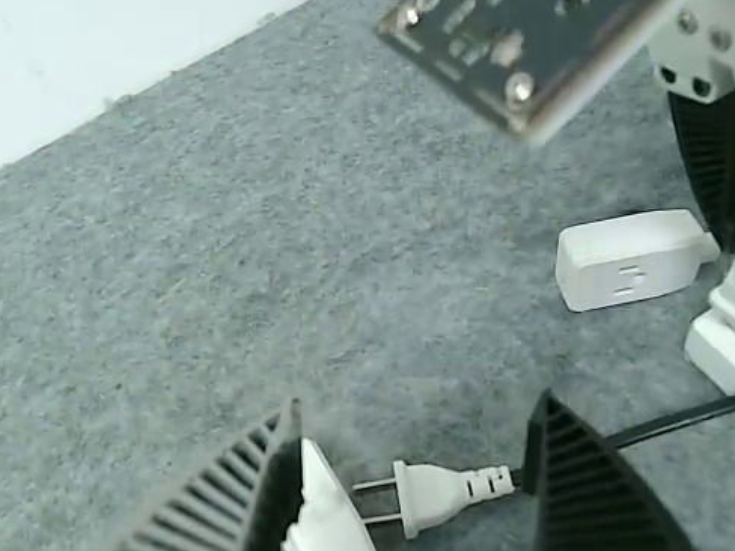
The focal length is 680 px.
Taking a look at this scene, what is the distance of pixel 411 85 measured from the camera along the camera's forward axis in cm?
38.7

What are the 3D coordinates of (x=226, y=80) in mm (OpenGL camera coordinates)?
(-89, 124, -438)

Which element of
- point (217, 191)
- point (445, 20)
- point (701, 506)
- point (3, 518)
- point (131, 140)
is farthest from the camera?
point (131, 140)

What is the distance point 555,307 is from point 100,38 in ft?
1.08

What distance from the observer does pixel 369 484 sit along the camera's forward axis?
9.04 inches

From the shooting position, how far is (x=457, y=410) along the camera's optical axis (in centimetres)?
24.6

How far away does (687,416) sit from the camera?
0.21 meters

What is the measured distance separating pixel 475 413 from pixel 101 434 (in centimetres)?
15.2

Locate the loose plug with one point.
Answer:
(443, 493)

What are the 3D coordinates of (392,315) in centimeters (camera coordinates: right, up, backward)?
(1.0, -1.7, -28.2)

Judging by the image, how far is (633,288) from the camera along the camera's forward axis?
253mm

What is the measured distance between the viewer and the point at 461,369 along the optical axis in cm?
25.7

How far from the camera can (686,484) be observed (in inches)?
8.31

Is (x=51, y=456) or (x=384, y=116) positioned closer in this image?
(x=51, y=456)

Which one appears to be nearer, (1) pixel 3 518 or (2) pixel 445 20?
(2) pixel 445 20

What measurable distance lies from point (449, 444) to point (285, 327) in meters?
0.09

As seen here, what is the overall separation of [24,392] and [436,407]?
186mm

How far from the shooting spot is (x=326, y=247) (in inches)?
12.49
